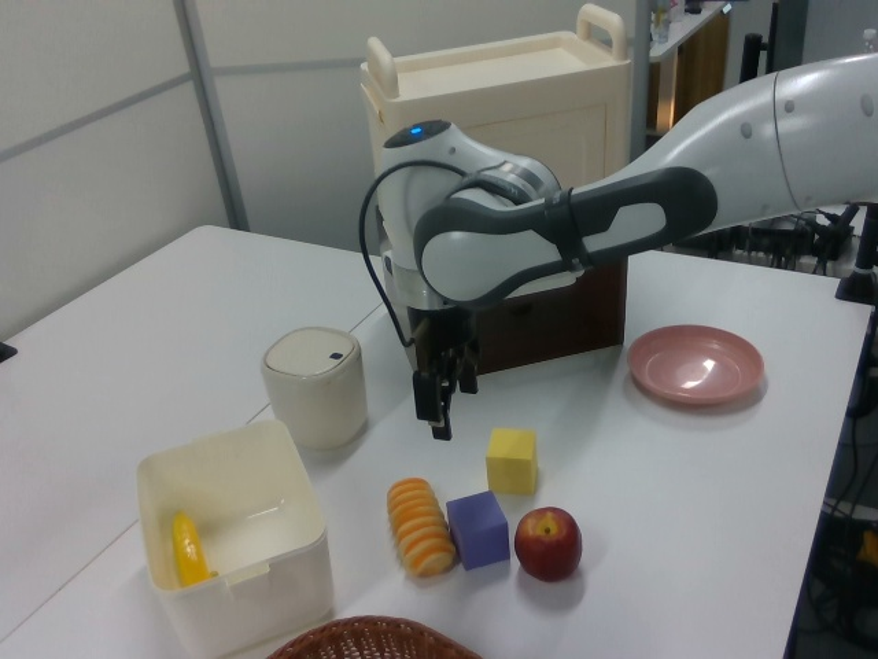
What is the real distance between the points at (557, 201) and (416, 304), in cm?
23.8
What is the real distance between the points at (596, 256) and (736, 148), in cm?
13.0
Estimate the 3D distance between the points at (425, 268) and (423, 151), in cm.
12.3
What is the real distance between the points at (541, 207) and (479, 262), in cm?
6.9
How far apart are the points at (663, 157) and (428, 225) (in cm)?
19.8
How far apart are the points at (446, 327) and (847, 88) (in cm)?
43.1
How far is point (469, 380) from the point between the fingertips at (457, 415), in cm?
4.7
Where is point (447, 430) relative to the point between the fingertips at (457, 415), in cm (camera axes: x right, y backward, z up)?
-1.2, 5.1, -1.2
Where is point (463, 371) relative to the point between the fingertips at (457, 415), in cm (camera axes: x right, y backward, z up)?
0.7, -1.8, 5.0
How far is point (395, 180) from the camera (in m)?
0.787
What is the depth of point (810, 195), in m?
0.623
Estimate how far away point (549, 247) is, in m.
0.672
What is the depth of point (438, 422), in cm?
89.2
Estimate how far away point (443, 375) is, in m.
0.903
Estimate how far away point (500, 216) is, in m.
0.680
